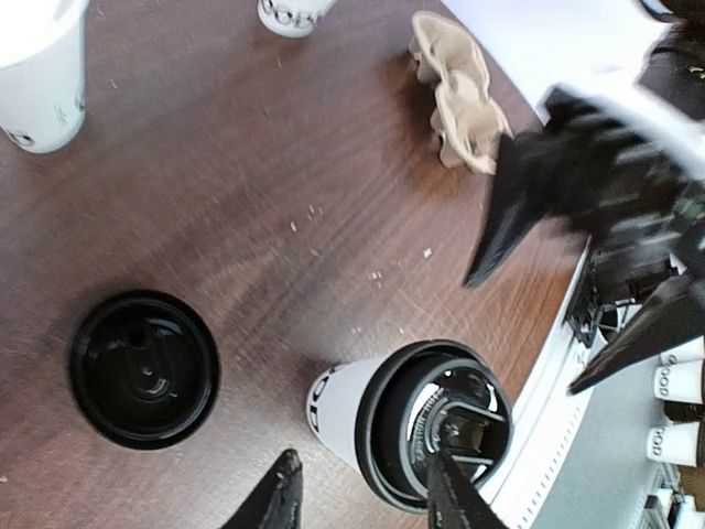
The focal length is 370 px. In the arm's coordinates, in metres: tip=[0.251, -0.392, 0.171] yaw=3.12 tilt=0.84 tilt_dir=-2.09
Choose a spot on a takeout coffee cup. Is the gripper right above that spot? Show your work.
Takeout coffee cup: pixel (386, 412)
Going straight down, the gripper lands at: (253, 414)
Gap right in the image ≈ 0.035 m
Gap up in the image ≈ 0.011 m
Image right, in the arm's axes = (cos(yaw), sin(yaw)) = (cos(3.12), sin(3.12)) = (-1.000, 0.022)
Image up, in the arm's axes = (-sin(yaw), cos(yaw)) = (-0.022, -1.000)
Move = gap right · image right + gap up · image up = 0.035 · (-1.000, 0.022) + 0.011 · (-0.022, -1.000) = (-0.035, -0.010) m
New position = tip + move = (0.251, -0.392) + (-0.035, -0.010) = (0.216, -0.402) m
Distance to move = √((-0.035)² + (-0.010)²) = 0.036 m
Lined up (within 0.02 m)? 0.036 ≥ 0.02, so no
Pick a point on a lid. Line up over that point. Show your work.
Lid: pixel (145, 366)
Going straight down, the gripper lands at: (253, 414)
Gap right in the image ≈ -0.072 m
Gap up in the image ≈ 0.025 m
Image right, in the arm's axes = (cos(yaw), sin(yaw)) = (cos(3.12), sin(3.12)) = (-1.000, 0.022)
Image up, in the arm's axes = (-sin(yaw), cos(yaw)) = (-0.022, -1.000)
Move = gap right · image right + gap up · image up = -0.072 · (-1.000, 0.022) + 0.025 · (-0.022, -1.000) = (0.071, -0.027) m
New position = tip + move = (0.251, -0.392) + (0.071, -0.027) = (0.322, -0.419) m
Distance to move = √(0.071² + (-0.027)²) = 0.076 m
Already lined up (within 0.02 m)? 0.076 ≥ 0.02, so no
